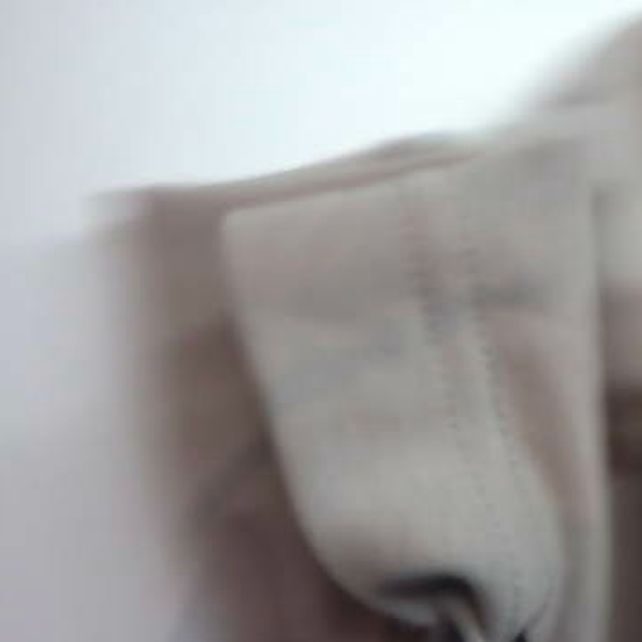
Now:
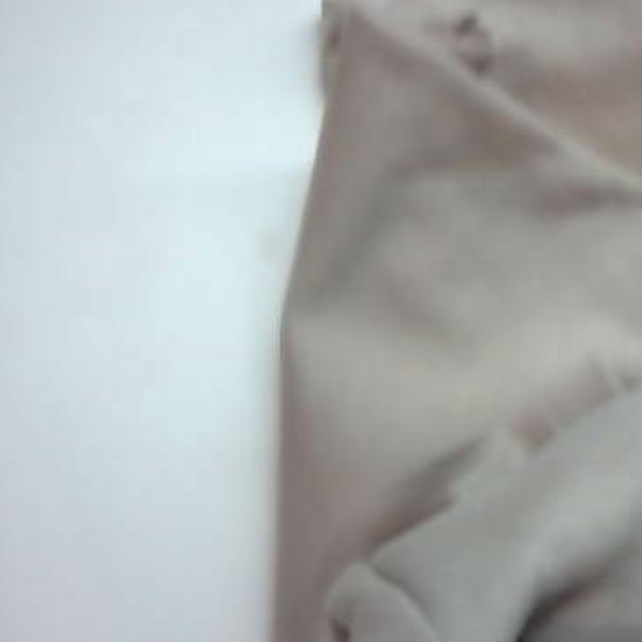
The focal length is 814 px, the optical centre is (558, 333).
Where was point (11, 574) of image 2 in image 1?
out of view
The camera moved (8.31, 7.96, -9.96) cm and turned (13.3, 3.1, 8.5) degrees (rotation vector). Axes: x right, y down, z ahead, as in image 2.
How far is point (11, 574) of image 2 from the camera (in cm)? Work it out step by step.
Match in image 1: out of view, so can't triangulate
Depth ≈ 19.8 cm
